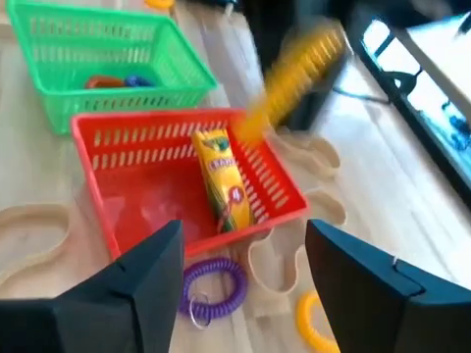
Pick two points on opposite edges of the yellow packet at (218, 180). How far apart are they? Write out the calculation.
True span: about 2.9 cm
Endpoints: (205, 184), (239, 174)
Apparent span = sqrt((239 - 205)^2 + (184 - 174)^2) = 35 px
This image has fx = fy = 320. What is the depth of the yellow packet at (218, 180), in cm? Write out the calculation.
Distance from the camera = focal length * true span / apparent span = 320 * 2.9 / 35 = 26.5 cm
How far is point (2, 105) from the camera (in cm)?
25.9
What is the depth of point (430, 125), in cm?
54.6
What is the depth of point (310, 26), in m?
0.120
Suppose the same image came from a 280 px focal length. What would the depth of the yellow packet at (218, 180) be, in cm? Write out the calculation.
Distance from the camera = focal length * true span / apparent span = 280 * 2.9 / 35 = 23.2 cm
